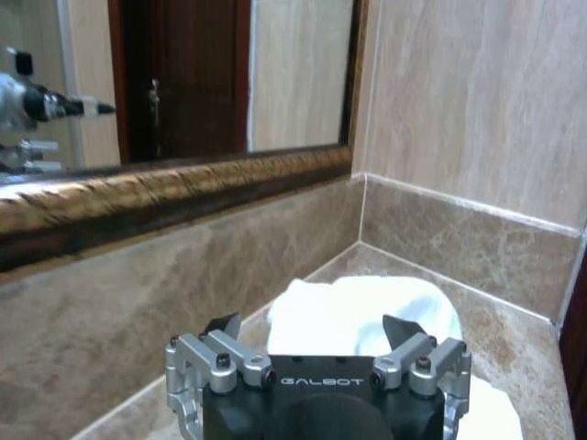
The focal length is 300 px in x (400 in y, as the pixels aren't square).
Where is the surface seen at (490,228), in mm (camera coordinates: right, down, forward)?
(330, 7, 516)

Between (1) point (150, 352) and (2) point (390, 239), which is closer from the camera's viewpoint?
(1) point (150, 352)

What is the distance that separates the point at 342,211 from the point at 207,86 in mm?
680

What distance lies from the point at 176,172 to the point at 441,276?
0.494 metres

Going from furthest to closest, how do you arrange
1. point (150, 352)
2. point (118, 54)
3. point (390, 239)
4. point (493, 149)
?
point (118, 54)
point (390, 239)
point (493, 149)
point (150, 352)

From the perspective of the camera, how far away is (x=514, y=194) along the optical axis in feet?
1.635

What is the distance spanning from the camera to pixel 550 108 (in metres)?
0.459

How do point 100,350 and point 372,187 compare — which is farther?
point 372,187

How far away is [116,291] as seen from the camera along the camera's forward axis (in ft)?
0.787

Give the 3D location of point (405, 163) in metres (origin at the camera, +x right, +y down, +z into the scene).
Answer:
(0.213, -0.090, 0.597)

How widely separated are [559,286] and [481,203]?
145mm

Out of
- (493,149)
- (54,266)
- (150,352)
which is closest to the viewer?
(54,266)

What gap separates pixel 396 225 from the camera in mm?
613

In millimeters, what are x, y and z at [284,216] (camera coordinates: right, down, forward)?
(-20, -7, 417)

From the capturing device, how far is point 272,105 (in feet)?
2.452

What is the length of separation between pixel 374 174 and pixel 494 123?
0.221 m

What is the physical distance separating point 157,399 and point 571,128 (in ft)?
2.007

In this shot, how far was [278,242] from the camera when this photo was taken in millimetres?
414

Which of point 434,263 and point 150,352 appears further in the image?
point 434,263

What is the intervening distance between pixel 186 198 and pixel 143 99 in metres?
1.144

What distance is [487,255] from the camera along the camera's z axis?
0.522 metres

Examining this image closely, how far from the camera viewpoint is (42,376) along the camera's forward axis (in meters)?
0.205

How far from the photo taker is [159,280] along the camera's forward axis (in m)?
0.270
